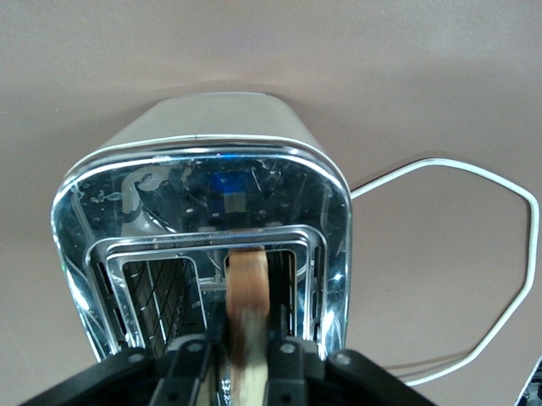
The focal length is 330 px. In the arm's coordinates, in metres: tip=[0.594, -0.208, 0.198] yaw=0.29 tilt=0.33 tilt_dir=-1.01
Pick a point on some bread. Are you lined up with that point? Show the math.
Bread: at (247, 288)
Spot straight below the gripper: (251, 323)
Gap right in the picture ~ -0.001 m
Gap up in the picture ~ 0.028 m
Picture right, in the arm's axes = (cos(yaw), sin(yaw)) = (cos(0.29), sin(0.29)) = (0.958, 0.286)
Picture up, in the arm's axes = (-sin(yaw), cos(yaw)) = (-0.286, 0.958)
Move = gap right * picture right + gap up * picture up = -0.001 * (0.958, 0.286) + 0.028 * (-0.286, 0.958) = (-0.009, 0.027) m
New position = tip + move = (0.594, -0.208) + (-0.009, 0.027) = (0.585, -0.181) m
Distance to move = sqrt((-0.009)**2 + 0.027**2) = 0.028 m
Lined up (within 0.02 m)? 0.028 >= 0.02, so no
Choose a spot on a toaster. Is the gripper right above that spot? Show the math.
Toaster: at (204, 136)
Spot straight below the gripper: (251, 323)
Gap right in the picture ~ -0.018 m
Gap up in the picture ~ 0.088 m
Picture right, in the arm's axes = (cos(yaw), sin(yaw)) = (cos(0.29), sin(0.29)) = (0.958, 0.286)
Picture up, in the arm's axes = (-sin(yaw), cos(yaw)) = (-0.286, 0.958)
Move = gap right * picture right + gap up * picture up = -0.018 * (0.958, 0.286) + 0.088 * (-0.286, 0.958) = (-0.042, 0.079) m
New position = tip + move = (0.594, -0.208) + (-0.042, 0.079) = (0.552, -0.129) m
Distance to move = sqrt((-0.042)**2 + 0.079**2) = 0.089 m
Lined up (within 0.02 m)? 0.089 >= 0.02, so no
